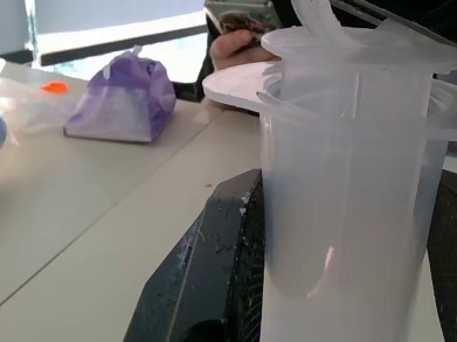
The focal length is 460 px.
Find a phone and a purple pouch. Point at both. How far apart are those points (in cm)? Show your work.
Phone: at (240, 13), depth ≈ 50.8 cm
Purple pouch: at (127, 97), depth ≈ 51.2 cm
Offset across the image ≈ 15.6 cm
Depth offset = 51.2 − 50.8 = 0.4 cm
Total distance = √(offset across the image² + depth offset²) = √(15.6² + 0.4²) = 15.6 cm
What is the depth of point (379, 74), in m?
0.08
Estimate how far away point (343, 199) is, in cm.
8.7
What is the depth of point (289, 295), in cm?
9.8
